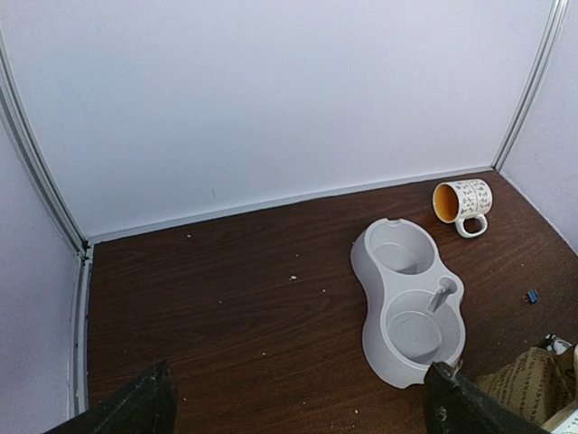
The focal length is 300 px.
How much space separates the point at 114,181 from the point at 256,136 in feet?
0.91

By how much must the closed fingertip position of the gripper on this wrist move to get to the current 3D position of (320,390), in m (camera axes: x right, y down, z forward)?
(0.031, 0.168, 0.279)

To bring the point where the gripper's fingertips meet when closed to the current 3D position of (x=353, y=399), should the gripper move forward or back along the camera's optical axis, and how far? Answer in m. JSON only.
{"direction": "forward", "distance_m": 0.271}

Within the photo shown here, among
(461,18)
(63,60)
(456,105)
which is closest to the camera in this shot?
(63,60)

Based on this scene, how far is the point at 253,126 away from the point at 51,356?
0.52 m

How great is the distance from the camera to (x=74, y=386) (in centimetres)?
34.8

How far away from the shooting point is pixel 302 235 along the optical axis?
0.57m

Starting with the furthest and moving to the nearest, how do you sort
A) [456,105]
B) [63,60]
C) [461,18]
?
[456,105]
[461,18]
[63,60]

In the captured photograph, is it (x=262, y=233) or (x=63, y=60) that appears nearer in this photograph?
(x=63, y=60)

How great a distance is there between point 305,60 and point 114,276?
1.643ft

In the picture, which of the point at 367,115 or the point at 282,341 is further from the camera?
the point at 367,115

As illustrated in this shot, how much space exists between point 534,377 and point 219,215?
22.72 inches

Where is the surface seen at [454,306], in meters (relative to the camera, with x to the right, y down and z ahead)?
(0.244, 0.124, 0.416)

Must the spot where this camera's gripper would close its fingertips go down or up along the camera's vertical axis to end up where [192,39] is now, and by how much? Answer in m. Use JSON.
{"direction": "up", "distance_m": 0.331}

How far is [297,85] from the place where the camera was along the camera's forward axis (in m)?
0.49

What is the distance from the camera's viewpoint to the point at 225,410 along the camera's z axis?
34.3cm

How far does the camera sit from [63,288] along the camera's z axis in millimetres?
444

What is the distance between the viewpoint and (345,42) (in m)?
0.46

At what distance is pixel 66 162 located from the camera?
1.383 feet

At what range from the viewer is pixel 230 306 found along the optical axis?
0.46 metres

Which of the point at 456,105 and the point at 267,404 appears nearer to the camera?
the point at 267,404

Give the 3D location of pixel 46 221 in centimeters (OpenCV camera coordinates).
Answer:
(-45.7, -1.0, 42.7)

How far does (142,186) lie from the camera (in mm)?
517

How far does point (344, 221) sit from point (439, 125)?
349 millimetres

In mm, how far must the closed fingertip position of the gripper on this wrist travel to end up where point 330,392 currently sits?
329

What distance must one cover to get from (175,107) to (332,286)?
39.2 cm

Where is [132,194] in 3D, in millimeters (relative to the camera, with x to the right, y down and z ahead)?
(-312, -60, 519)
